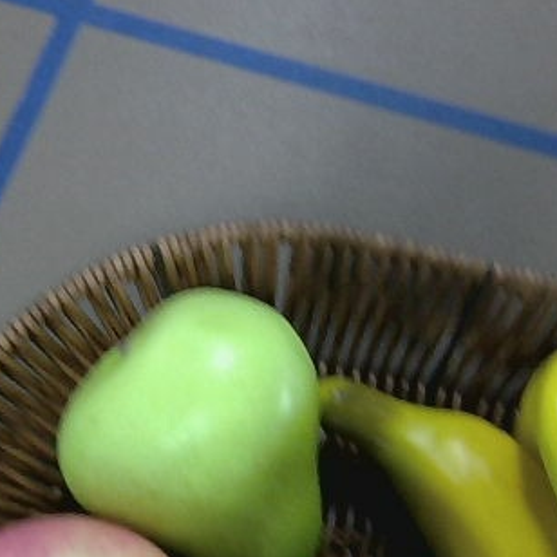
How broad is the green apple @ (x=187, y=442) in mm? about 66mm
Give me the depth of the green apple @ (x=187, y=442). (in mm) about 203mm
